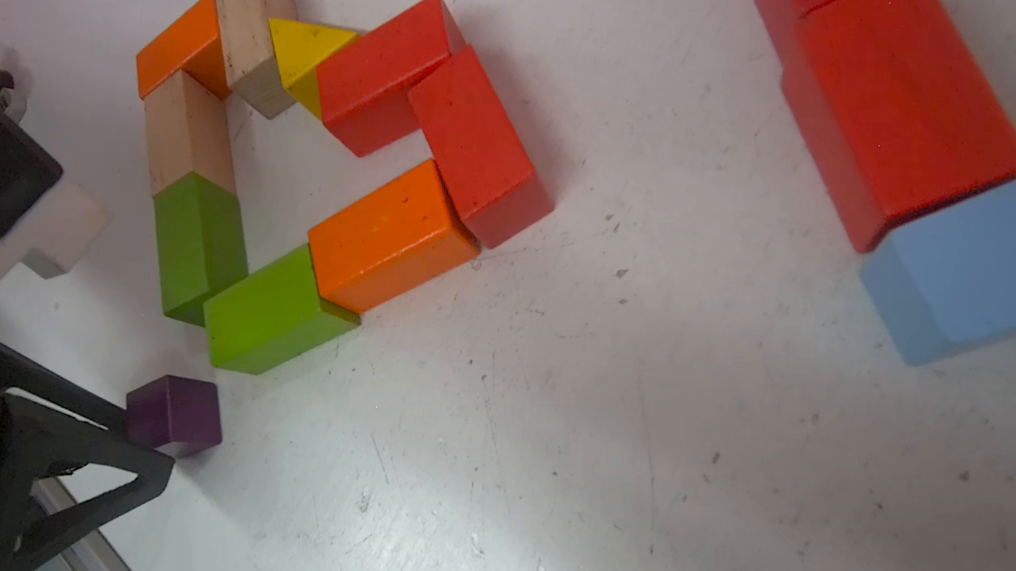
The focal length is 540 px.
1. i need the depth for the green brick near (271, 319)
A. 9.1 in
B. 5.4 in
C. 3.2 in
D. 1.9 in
A. 9.1 in
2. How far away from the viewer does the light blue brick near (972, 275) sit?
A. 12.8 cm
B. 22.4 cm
A. 12.8 cm
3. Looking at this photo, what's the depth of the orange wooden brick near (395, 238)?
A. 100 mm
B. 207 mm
B. 207 mm
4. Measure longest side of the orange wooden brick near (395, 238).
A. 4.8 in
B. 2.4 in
B. 2.4 in
